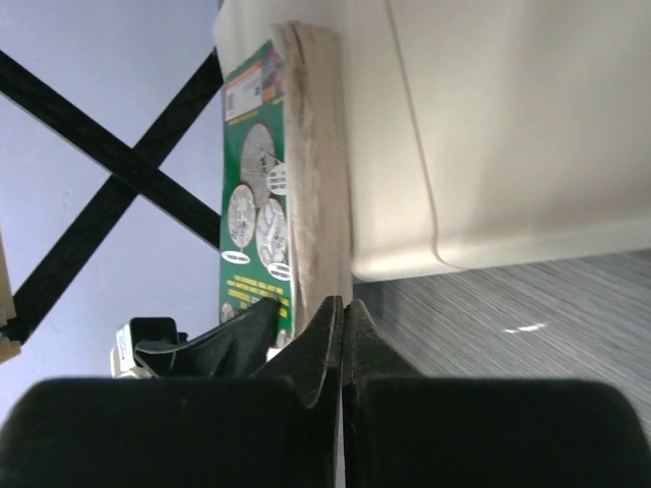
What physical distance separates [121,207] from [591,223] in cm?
34.9

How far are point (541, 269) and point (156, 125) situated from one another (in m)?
0.342

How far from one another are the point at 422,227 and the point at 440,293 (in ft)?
0.173

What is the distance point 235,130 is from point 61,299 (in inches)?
16.30

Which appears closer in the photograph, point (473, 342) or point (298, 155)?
point (473, 342)

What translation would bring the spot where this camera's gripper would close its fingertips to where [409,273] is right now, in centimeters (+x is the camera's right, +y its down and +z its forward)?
(3.8, -0.5, 7.3)

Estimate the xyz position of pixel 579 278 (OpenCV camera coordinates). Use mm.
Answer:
(99, 13, 164)

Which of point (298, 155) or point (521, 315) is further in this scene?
point (298, 155)

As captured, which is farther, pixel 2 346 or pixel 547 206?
pixel 2 346

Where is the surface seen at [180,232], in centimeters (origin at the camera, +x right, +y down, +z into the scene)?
(-20.1, -1.6, 62.4)

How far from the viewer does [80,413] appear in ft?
0.108

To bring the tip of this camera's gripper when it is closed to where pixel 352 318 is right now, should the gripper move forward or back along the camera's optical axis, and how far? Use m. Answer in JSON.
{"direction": "back", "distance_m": 0.032}

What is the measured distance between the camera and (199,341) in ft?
0.948

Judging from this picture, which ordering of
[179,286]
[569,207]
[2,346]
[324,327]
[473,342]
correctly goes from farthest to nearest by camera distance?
[179,286]
[2,346]
[473,342]
[569,207]
[324,327]

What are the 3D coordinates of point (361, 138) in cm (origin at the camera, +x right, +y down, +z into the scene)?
(2.0, -5.6, 23.4)

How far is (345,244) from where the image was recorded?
0.824ft

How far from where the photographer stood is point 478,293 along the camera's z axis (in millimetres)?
212

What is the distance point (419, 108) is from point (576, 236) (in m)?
0.088

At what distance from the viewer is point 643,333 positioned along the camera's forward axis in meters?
0.147

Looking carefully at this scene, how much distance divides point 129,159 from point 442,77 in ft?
0.933

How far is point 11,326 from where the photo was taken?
1.043ft

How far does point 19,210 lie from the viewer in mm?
524

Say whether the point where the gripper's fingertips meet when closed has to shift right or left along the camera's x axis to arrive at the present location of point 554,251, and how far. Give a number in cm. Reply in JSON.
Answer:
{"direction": "right", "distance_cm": 7.5}

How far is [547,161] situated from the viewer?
0.461 feet

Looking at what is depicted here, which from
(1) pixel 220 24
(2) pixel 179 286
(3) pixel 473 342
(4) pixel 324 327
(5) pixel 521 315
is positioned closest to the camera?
(4) pixel 324 327

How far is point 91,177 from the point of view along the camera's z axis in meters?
0.545

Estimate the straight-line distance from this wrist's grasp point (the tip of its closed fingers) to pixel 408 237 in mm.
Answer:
74
